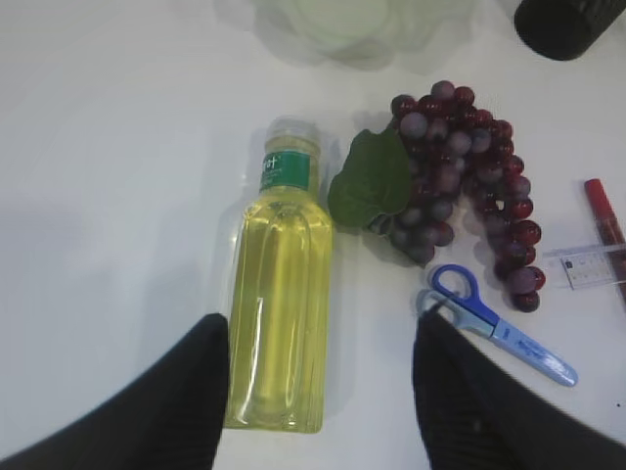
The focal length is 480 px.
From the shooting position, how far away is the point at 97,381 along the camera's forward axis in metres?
0.30

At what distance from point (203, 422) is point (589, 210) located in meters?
0.40

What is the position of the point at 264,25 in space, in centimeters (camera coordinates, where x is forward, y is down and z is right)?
(42.9, -17.1, -4.3)

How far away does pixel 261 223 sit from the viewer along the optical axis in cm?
30.1

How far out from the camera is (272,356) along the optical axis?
26.8cm

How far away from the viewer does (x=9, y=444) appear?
0.927 feet

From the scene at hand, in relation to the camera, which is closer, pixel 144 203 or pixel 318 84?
pixel 144 203

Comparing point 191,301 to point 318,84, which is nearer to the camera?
point 191,301

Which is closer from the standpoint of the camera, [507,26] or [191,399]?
[191,399]

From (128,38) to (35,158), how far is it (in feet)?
0.42

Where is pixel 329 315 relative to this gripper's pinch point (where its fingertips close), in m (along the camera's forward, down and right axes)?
(0.220, 0.037, 0.009)

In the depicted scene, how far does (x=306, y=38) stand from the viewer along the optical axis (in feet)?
1.41

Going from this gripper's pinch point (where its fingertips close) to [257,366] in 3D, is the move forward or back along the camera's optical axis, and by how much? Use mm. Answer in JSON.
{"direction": "forward", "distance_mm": 145}

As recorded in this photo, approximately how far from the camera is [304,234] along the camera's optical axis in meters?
0.30

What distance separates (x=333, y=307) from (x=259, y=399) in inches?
3.96

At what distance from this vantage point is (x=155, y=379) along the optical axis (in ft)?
0.28

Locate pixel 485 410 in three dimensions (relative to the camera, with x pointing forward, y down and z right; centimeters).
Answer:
(7.7, 3.0, 2.7)

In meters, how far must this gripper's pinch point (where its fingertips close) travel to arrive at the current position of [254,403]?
0.15

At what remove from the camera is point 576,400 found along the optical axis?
1.124 feet

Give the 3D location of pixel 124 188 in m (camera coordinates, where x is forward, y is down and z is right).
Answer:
(0.352, -0.022, -0.137)

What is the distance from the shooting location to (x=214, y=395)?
0.340 ft

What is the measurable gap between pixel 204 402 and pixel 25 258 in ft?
0.93

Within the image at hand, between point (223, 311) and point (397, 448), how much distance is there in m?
0.14

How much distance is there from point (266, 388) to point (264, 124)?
21.2cm

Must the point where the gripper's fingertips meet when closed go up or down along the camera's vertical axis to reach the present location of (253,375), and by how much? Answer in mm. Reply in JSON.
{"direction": "down", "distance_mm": 54}

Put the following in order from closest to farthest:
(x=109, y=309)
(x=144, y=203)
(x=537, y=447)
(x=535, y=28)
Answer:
(x=537, y=447), (x=109, y=309), (x=144, y=203), (x=535, y=28)

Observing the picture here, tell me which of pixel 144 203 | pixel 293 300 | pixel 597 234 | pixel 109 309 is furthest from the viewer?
pixel 597 234
